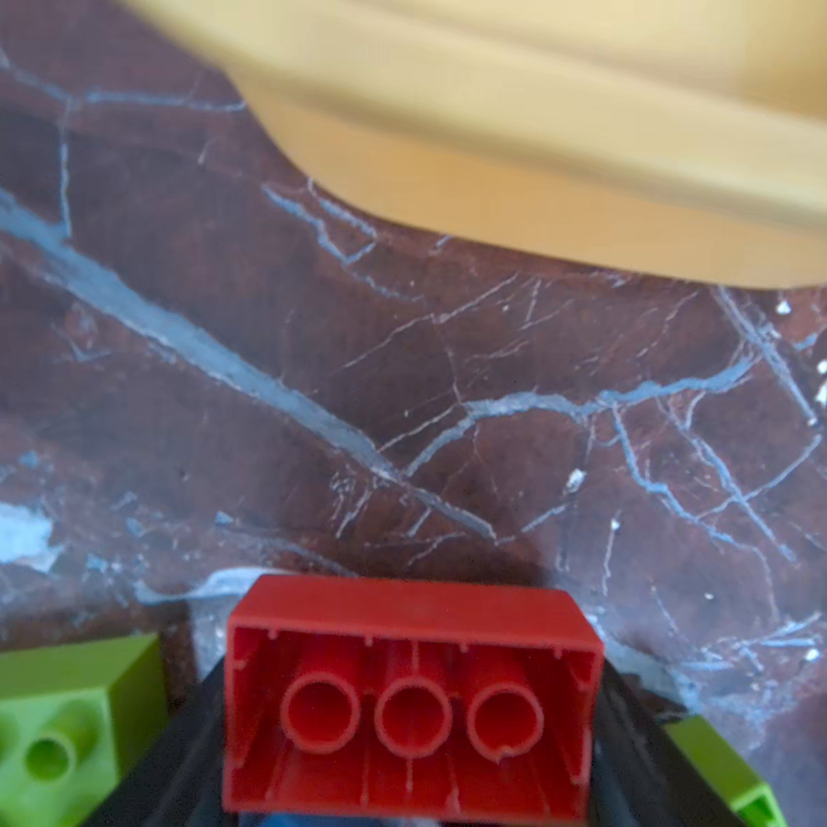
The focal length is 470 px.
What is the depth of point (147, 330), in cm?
9.7
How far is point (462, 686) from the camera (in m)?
0.08
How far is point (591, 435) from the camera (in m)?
0.10
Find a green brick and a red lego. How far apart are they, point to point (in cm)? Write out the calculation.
Green brick: at (7, 739), depth ≈ 8.4 cm
Red lego: at (411, 696), depth ≈ 7.9 cm
Difference in the image plane ≈ 7.4 cm
Depth difference = 8.4 - 7.9 = 0.5 cm
Straight-line distance = sqrt(difference in the image plane^2 + depth difference^2) = sqrt(7.4^2 + 0.5^2) = 7.4 cm
